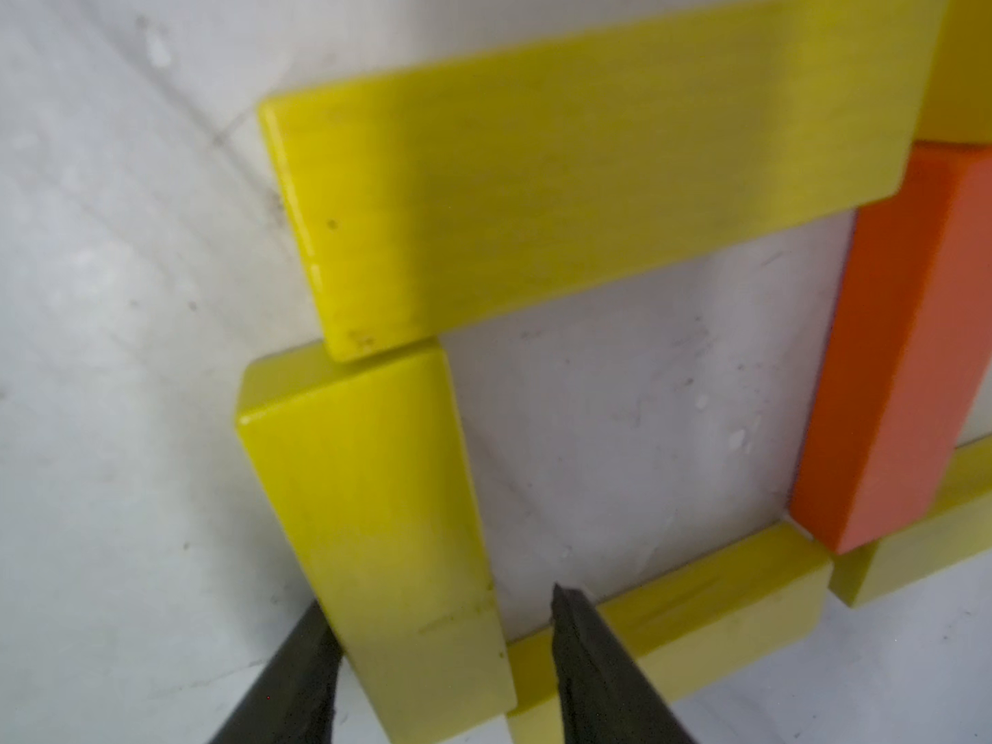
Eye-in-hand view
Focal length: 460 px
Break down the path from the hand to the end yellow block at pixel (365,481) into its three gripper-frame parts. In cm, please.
1.2 cm left, 4.4 cm up, 1.1 cm back
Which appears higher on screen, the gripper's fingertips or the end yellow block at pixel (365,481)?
the end yellow block at pixel (365,481)
